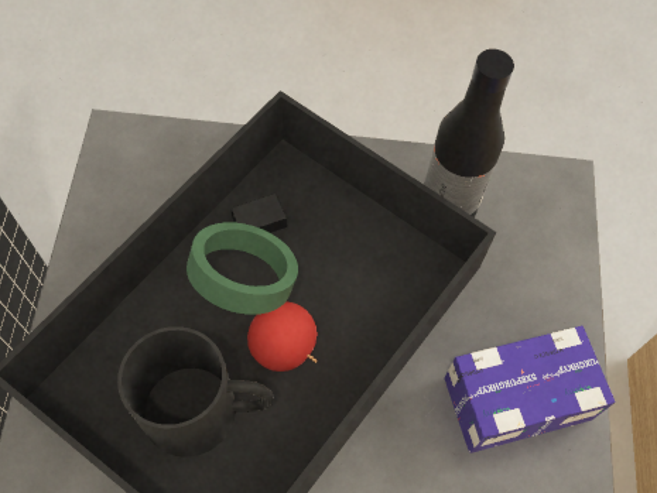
What is the distance between the camera and the block at (262, 214)?
A. 774 mm
B. 455 mm
A.

Give me the depth of pixel (81, 358).
A. 424 mm
B. 719 mm
B.

depth of the mug at (182, 390)
A. 703 mm
B. 1540 mm
A.

Is the bottle at (472, 136) less than 1000 mm away from where the picture was taken?
A. Yes
B. No
A.

Does pixel (218, 221) or pixel (187, 102) sit farther from the camera?
A. pixel (187, 102)
B. pixel (218, 221)
A.

does pixel (370, 408) exceed 400 mm in distance from the camera
A. No
B. Yes
B.

